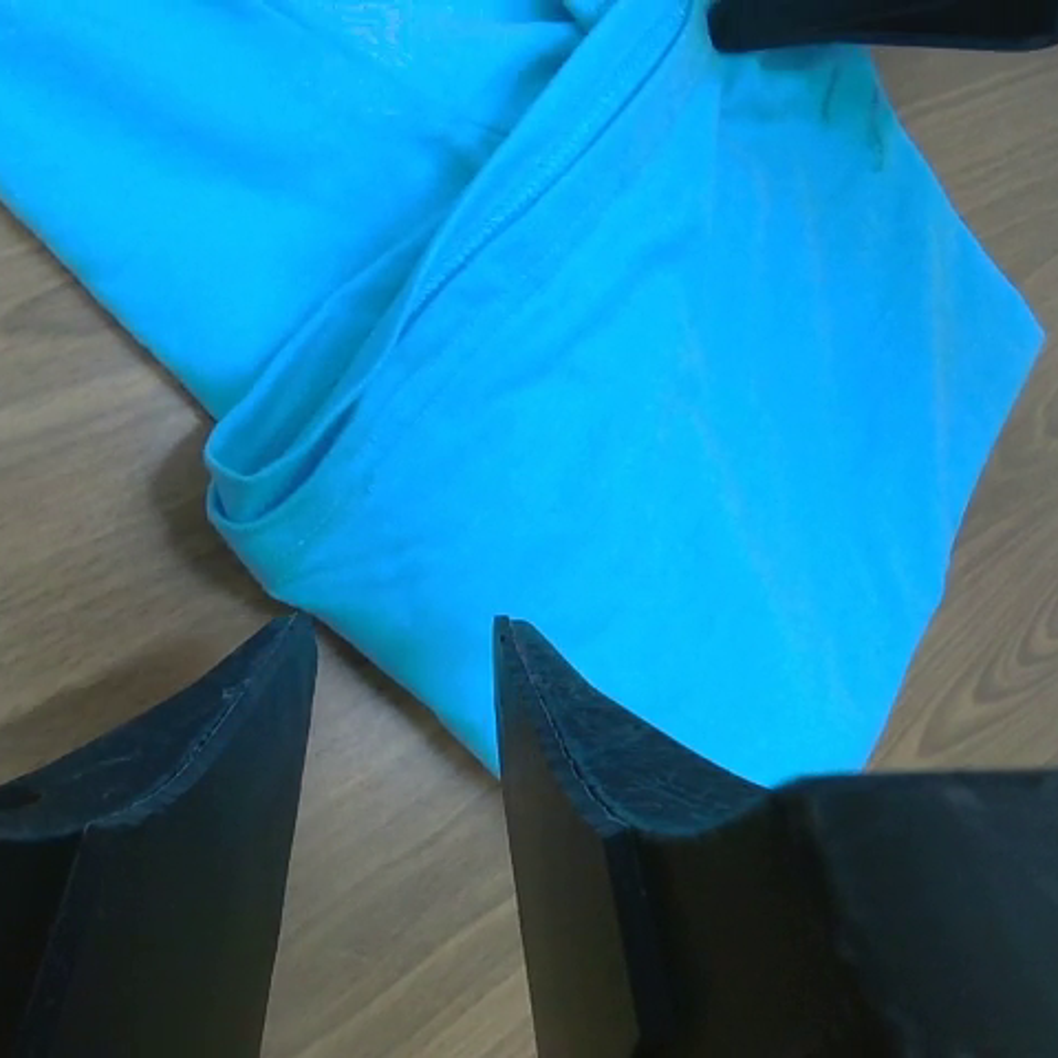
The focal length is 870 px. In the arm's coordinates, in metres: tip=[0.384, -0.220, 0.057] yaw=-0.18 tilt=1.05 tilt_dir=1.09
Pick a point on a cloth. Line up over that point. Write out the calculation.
Cloth: at (585, 325)
Going straight down, the gripper lands at: (342, 633)
Gap right in the picture ~ 0.058 m
Gap up in the picture ~ 0.072 m
Picture right, in the arm's axes = (cos(yaw), sin(yaw)) = (cos(-0.18), sin(-0.18)) = (0.984, -0.179)
Picture up, in the arm's axes = (-sin(yaw), cos(yaw)) = (0.179, 0.984)
Move = gap right * picture right + gap up * picture up = 0.058 * (0.984, -0.179) + 0.072 * (0.179, 0.984) = (0.070, 0.060) m
Target = tip + move = (0.384, -0.220) + (0.070, 0.060) = (0.454, -0.160) m
Length of the move = sqrt(0.070**2 + 0.060**2) = 0.092 m
Already lined up (within 0.02 m)? 0.092 >= 0.02, so no
